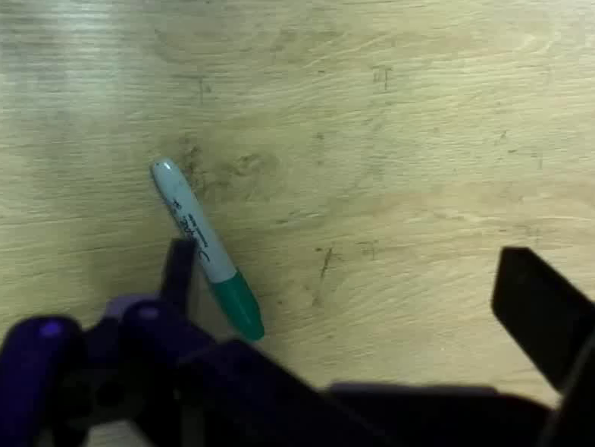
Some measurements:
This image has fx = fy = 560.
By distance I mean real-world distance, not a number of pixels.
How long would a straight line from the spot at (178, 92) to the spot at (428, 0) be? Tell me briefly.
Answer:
Straight line: 182 millimetres.
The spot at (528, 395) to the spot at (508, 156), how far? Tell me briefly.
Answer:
It's about 216 millimetres.
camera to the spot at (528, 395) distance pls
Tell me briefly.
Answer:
Maybe 514 millimetres.
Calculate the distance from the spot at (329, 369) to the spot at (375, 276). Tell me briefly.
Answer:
80 millimetres
